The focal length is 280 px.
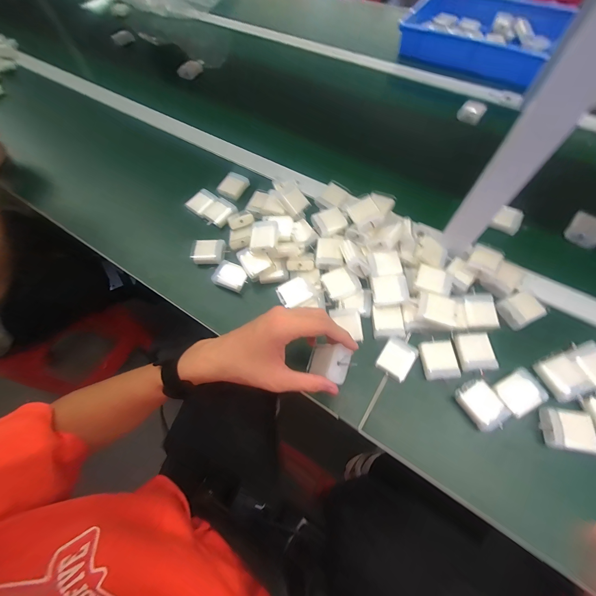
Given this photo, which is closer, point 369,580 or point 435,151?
point 369,580

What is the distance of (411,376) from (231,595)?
0.340 m

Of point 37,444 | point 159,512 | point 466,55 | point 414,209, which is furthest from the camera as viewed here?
point 414,209

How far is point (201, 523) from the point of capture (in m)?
0.393

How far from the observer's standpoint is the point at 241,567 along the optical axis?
0.367m

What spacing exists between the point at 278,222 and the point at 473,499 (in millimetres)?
438

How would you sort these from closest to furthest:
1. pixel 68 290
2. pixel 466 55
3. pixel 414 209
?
pixel 466 55 < pixel 68 290 < pixel 414 209

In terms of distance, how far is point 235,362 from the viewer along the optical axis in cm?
28.5

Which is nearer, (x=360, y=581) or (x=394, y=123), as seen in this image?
(x=360, y=581)

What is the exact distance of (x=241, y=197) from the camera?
1.764 feet

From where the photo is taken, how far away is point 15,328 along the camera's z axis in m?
0.724

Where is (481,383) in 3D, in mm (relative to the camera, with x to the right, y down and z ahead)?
(232, 107, 352)

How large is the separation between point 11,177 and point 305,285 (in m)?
0.743

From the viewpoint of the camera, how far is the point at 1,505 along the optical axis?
0.772 feet

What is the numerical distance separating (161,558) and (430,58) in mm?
1077

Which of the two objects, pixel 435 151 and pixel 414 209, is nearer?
pixel 435 151

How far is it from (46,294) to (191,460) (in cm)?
60.8

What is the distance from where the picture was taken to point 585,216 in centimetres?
44.8

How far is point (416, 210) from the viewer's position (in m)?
1.073

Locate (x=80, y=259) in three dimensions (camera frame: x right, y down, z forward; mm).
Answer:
(-597, -105, 766)

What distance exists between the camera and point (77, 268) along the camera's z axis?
77.6 cm

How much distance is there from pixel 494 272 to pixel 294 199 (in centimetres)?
31.9

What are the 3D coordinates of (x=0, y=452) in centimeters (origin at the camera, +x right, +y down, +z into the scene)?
(-28.7, 14.9, 26.9)
